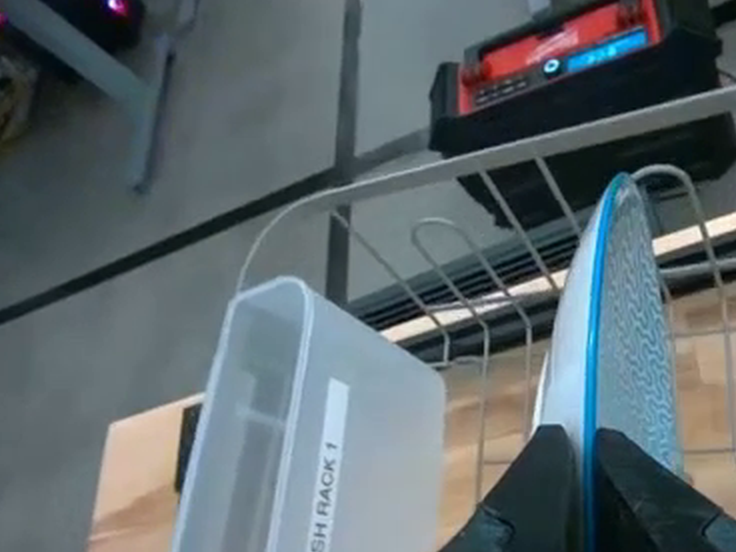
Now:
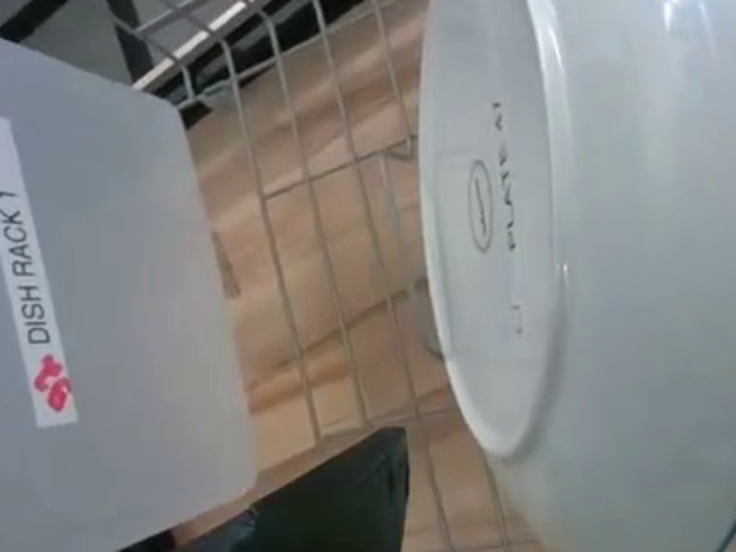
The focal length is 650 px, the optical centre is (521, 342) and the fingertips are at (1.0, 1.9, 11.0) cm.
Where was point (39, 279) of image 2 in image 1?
[328, 518]
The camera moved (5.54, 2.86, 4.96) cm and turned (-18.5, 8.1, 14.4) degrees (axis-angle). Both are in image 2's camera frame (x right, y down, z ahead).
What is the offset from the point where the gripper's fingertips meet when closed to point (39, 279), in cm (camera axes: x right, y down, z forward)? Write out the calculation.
Same point in image 1: (328, 518)
Lens distortion: small
Without the rotation = (328, 518) rotated by (18.5, -8.1, -14.4) degrees = (260, 363)
Shift in x = 260 - 39 = 221 px
Pixels from centre = 260 - 521 = -261 px
Depth = (focal length * move right - pixels from centre * move ahead) / shift = (650 * 5.54 - (-261) * 4.96) / 221 = (3601 - (-1294.56)) / 221 = 4895.56 / 221 = 22.2 cm
Right of the camera ~ -16.7 cm
Down from the camera ~ -2.2 cm
Offset = (right, down, depth) - fingertips = (-16.7, -2.2, 22.2) - (1.0, 1.9, 11.0) = (-17.7, -4.1, 11.2) cm
Between the fingers? no
